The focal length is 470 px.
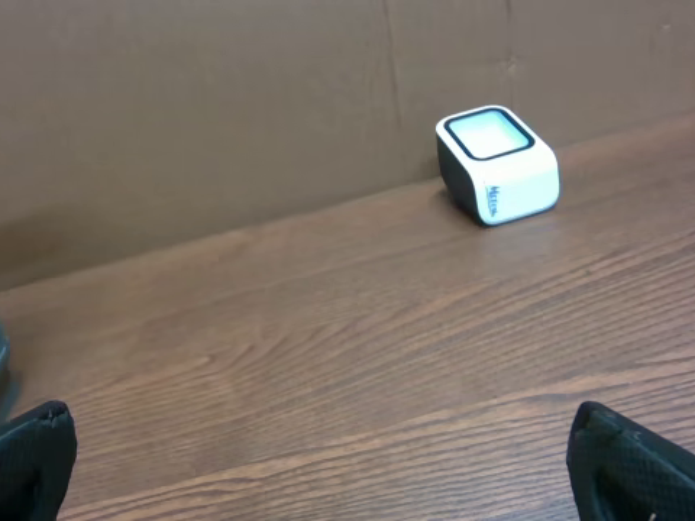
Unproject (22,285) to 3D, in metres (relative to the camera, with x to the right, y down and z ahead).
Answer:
(-0.454, 0.035, 0.622)

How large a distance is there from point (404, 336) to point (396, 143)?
31.7 centimetres

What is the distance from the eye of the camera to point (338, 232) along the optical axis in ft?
1.820

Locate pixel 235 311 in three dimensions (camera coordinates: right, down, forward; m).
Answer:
(-0.108, 0.050, 0.447)

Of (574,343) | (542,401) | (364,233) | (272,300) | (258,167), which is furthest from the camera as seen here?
(258,167)

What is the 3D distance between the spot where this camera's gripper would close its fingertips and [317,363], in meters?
0.272

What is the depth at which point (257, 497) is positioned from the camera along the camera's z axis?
272mm

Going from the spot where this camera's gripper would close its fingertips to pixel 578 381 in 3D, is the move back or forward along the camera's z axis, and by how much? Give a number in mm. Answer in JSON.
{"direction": "forward", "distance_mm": 211}

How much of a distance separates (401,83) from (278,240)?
0.797ft

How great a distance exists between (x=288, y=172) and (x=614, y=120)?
1.423 ft

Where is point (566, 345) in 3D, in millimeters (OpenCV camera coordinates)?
(151, 58, 334)

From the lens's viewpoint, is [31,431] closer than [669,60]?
Yes

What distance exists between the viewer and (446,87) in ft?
1.930

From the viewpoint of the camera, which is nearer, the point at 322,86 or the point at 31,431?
the point at 31,431

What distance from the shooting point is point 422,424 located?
0.298 meters

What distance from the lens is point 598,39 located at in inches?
23.17

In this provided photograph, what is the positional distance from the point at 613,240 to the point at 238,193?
42.5cm

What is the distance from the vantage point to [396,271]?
1.495ft

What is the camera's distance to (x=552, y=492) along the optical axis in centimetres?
24.7

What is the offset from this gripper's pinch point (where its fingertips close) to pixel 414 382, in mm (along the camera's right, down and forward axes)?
(54, 50, 234)

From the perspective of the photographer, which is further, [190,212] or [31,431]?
[190,212]

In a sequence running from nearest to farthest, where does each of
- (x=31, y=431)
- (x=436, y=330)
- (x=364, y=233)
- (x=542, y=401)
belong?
(x=31, y=431) < (x=542, y=401) < (x=436, y=330) < (x=364, y=233)

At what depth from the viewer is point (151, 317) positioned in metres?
0.469

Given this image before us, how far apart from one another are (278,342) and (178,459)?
0.402ft

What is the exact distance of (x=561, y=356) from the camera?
326 millimetres

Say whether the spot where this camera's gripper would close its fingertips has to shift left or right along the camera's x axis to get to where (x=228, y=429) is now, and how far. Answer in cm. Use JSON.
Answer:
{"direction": "left", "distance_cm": 7.6}

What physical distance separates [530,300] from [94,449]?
349 mm
